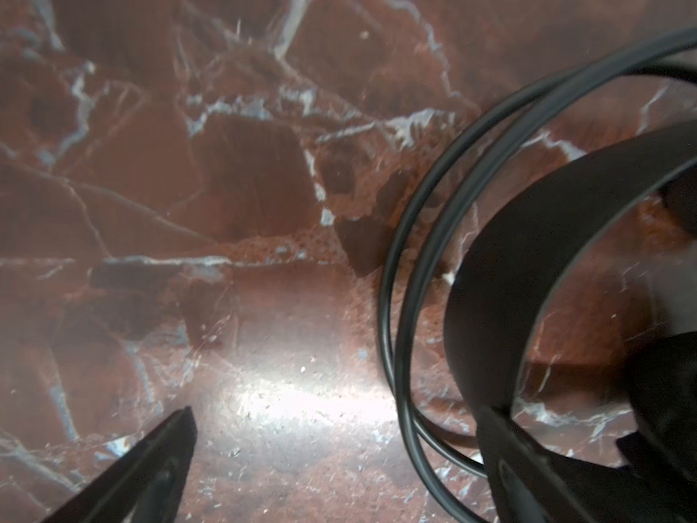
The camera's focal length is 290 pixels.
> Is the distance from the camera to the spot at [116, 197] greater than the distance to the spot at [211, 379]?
No
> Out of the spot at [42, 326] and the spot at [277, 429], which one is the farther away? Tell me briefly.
It would be the spot at [277, 429].
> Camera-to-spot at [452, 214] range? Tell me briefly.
Depth: 116 mm.
